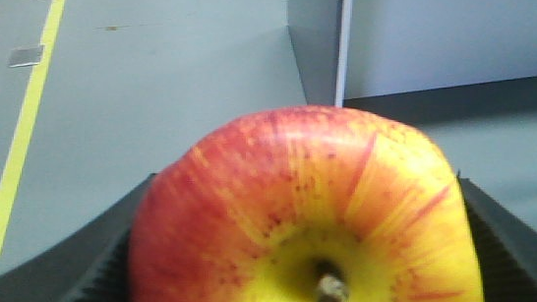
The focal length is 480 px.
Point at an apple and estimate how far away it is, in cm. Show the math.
Pixel: (311, 222)
Endpoints: (134, 223), (467, 223)
Apparent size = 467 - 134 = 333 px
True size ~ 6.3 cm
Depth = focal length * true size / apparent size = 480 * 6.3 / 333 = 9.1 cm
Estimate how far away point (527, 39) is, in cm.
175.9
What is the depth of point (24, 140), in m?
1.64
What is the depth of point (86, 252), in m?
0.09
